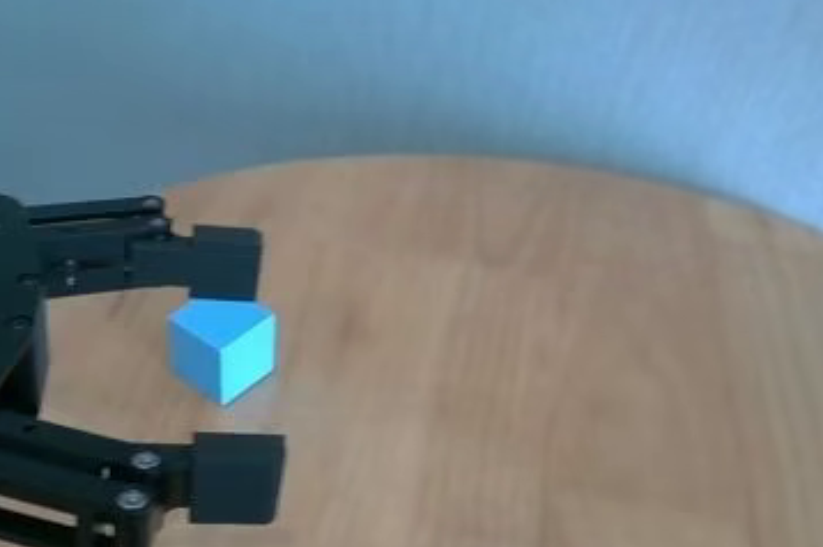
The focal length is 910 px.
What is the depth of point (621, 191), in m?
0.500
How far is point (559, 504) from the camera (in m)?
0.337
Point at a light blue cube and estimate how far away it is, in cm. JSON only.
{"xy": [224, 343], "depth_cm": 34.4}
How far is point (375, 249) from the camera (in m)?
0.449
